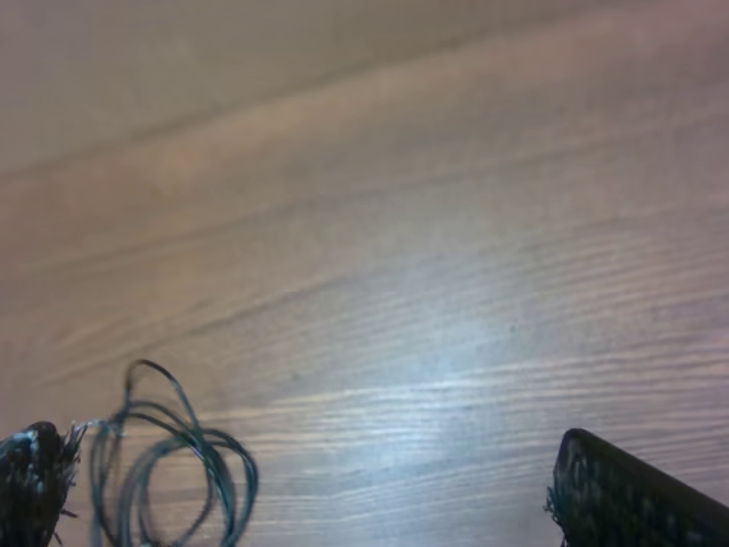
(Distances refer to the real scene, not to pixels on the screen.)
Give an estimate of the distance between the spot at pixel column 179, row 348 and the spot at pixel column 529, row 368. Roughly 0.360 meters
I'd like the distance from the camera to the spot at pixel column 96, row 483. Roughly 0.500 meters
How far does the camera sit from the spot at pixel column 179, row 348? Roughly 0.531 meters
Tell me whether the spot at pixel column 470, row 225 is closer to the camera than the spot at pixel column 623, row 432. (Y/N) N
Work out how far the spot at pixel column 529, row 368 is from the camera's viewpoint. Roughly 0.463 meters
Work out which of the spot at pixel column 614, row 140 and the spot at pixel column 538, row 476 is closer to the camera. The spot at pixel column 538, row 476
